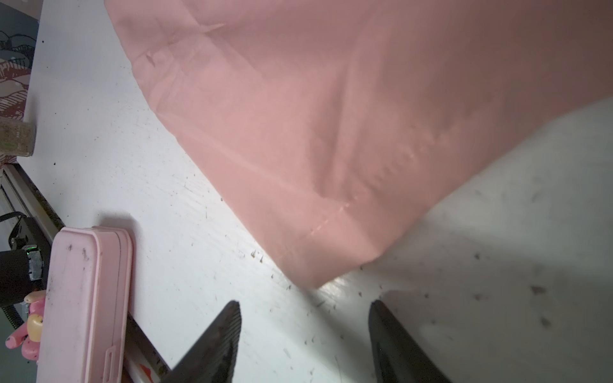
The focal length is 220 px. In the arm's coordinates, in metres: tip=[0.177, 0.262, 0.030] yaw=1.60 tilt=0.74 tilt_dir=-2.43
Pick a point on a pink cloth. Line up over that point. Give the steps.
Pink cloth: at (337, 109)
Going straight down, the gripper lands at: (321, 295)
Offset right in the picture: about 0.017 m
Offset up in the picture: about 0.082 m
Picture right, in the arm's axes = (cos(yaw), sin(yaw)) = (cos(1.60), sin(1.60)) = (-0.029, 1.000)
Picture up, in the arm's axes = (-sin(yaw), cos(yaw)) = (-1.000, -0.029)
Move = offset right * picture right + offset up * picture up = 0.017 * (-0.029, 1.000) + 0.082 * (-1.000, -0.029) = (-0.082, 0.015) m
Goal = tip + move = (0.177, 0.262) + (-0.082, 0.015) = (0.095, 0.277) m
Length of the move = sqrt((-0.082)^2 + 0.015^2) = 0.083 m
Lined up before the move (within 0.02 m)? 0.083 >= 0.02, so no
